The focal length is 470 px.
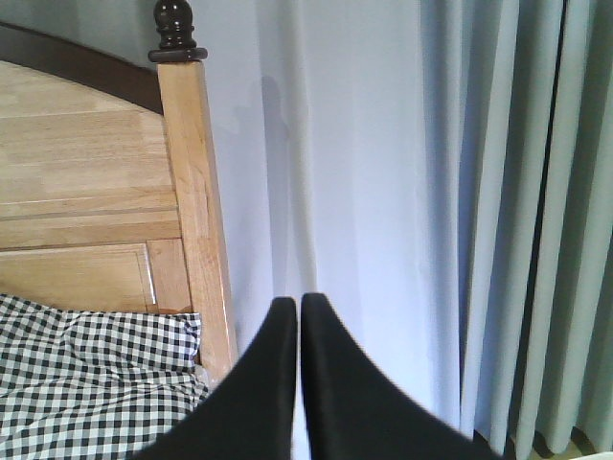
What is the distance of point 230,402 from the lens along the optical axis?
0.239 ft

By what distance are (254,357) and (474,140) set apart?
989mm

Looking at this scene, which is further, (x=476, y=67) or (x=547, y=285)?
(x=547, y=285)

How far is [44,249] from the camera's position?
843 millimetres

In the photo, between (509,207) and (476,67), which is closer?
(476,67)

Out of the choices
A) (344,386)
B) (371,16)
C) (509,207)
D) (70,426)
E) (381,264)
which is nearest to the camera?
(344,386)

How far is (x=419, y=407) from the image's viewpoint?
71 mm

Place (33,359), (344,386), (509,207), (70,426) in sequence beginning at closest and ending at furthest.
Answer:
1. (344,386)
2. (70,426)
3. (33,359)
4. (509,207)

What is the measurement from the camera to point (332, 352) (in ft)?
0.29

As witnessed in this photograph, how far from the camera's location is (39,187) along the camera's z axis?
0.81 meters

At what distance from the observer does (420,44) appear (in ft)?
2.78

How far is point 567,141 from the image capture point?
95.8 centimetres

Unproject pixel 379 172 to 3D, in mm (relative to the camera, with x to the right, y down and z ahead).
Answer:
(159, -71, 909)

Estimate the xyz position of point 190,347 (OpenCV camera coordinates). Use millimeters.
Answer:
(-192, 247, 859)

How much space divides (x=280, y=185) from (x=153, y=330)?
355 mm

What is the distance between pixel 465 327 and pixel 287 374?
43.92 inches

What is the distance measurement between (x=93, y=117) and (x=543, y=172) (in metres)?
0.87

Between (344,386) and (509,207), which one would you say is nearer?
(344,386)

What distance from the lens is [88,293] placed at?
86.9 cm

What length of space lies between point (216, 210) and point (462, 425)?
829 millimetres

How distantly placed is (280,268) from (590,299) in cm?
71.3

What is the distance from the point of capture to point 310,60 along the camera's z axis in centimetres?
85.7

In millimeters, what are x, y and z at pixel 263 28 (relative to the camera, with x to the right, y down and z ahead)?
(-59, -327, 857)
